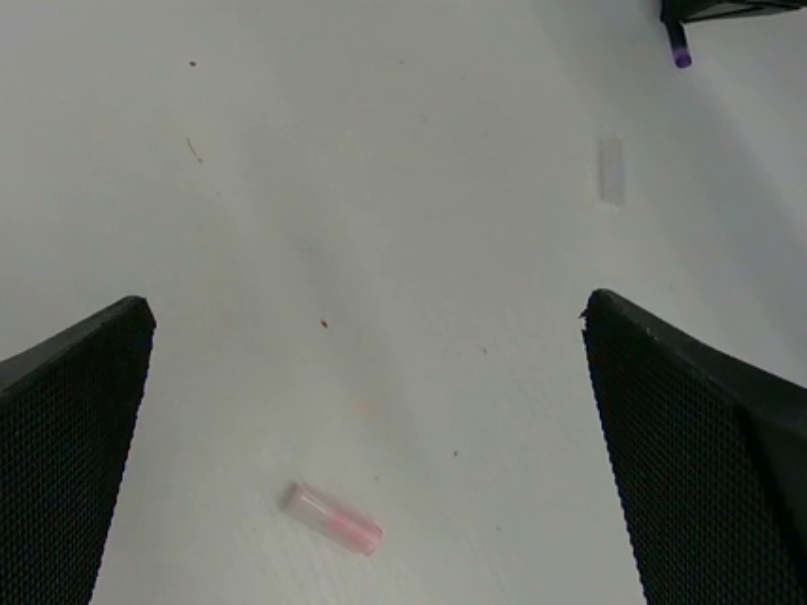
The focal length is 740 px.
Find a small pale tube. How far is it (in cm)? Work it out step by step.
Position in the image: (308, 506)
Opposite edges: (289, 495), (378, 543)
Apparent size = sqrt((378 - 289)^2 + (543 - 495)^2) = 101 px
Physical size ≈ 4.3 cm
Distance from the camera = focal length * physical size / apparent size = 740 * 4.3 / 101 = 31.5 cm
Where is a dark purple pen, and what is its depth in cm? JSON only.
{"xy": [675, 34], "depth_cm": 49.1}
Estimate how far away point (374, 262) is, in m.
0.351
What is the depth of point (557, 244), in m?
0.399
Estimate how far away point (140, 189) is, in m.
0.318
